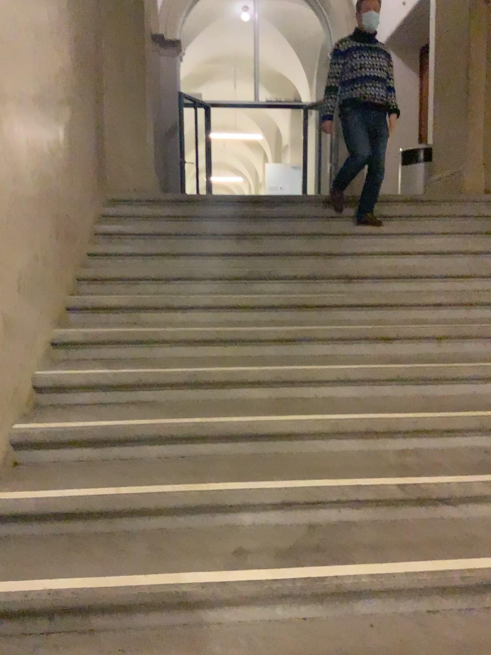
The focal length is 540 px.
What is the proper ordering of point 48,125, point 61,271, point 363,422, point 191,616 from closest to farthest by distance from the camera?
1. point 191,616
2. point 363,422
3. point 48,125
4. point 61,271

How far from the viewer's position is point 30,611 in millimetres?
1631

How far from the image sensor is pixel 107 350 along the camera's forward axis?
279cm

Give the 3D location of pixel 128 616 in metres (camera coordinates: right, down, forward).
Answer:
(-0.36, 0.91, 1.66)

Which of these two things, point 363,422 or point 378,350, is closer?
point 363,422

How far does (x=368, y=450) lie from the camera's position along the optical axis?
2.26m

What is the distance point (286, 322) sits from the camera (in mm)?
3053

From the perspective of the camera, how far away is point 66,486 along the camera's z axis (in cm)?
202

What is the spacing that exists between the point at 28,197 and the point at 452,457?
2152mm

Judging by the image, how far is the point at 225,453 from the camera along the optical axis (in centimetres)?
224

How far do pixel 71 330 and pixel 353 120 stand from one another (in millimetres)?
2644

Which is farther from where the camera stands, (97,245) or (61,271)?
(97,245)

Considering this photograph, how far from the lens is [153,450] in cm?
224

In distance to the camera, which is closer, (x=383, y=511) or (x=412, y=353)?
(x=383, y=511)

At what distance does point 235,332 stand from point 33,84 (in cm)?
156

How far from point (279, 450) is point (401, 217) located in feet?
9.25

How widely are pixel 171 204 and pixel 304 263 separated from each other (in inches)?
62.1

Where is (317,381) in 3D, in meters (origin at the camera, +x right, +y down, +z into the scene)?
(0.35, 0.30, 2.64)

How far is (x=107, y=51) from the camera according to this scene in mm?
4316

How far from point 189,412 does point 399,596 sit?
3.69 feet

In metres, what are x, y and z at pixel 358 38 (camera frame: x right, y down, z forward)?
(0.84, -2.08, 4.01)

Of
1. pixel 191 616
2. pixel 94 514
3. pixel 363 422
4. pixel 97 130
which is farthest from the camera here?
pixel 97 130

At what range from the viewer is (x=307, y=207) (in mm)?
4609
